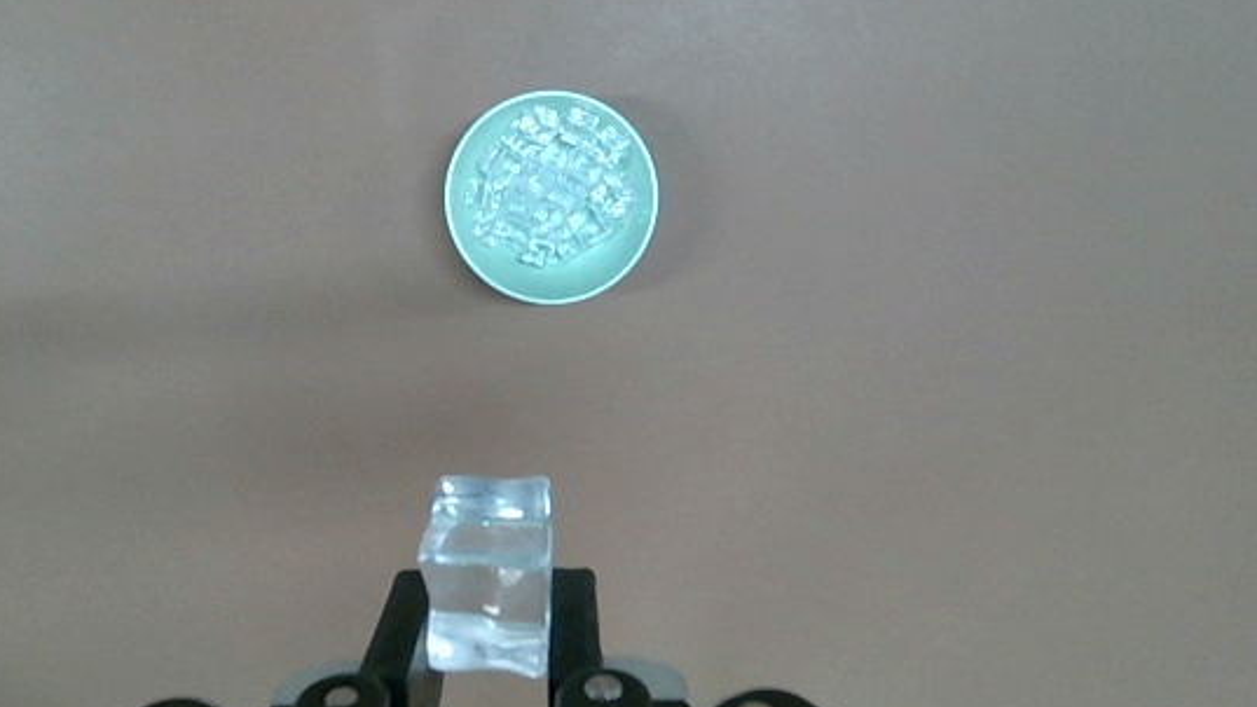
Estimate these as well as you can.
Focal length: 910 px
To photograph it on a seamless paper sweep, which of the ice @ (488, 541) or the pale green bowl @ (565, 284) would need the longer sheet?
the pale green bowl
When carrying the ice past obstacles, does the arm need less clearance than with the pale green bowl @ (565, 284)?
yes
